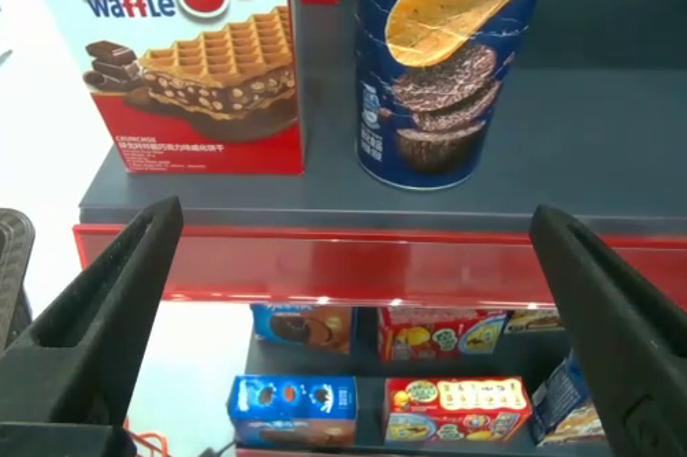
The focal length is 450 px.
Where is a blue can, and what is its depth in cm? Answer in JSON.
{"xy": [439, 37], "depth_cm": 17.2}
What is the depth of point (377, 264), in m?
0.221
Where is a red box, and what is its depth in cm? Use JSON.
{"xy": [474, 409], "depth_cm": 46.8}
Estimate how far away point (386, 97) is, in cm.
19.5
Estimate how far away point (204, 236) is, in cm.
22.0
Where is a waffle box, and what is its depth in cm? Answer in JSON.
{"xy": [181, 52], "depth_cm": 18.7}
